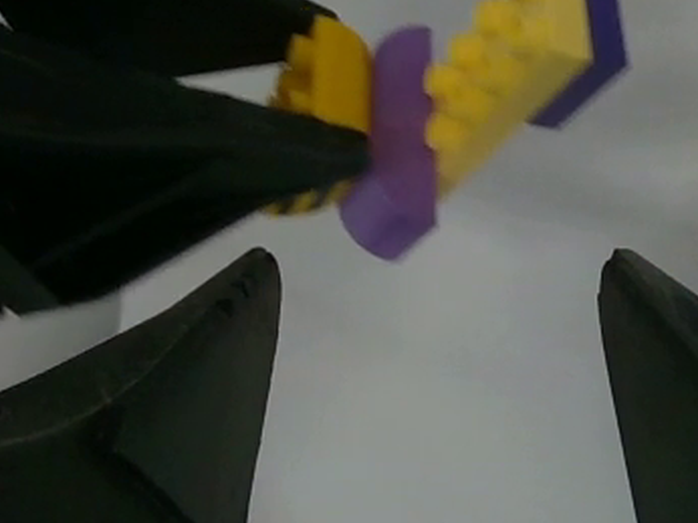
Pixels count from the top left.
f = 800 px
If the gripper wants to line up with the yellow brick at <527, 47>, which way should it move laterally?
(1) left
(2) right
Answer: (2) right
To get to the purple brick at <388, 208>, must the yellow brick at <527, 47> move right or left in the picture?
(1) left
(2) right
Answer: (1) left
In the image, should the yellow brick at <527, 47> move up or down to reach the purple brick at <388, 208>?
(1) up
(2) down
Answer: (2) down
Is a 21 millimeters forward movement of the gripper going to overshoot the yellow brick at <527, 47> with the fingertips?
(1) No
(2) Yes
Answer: (1) No
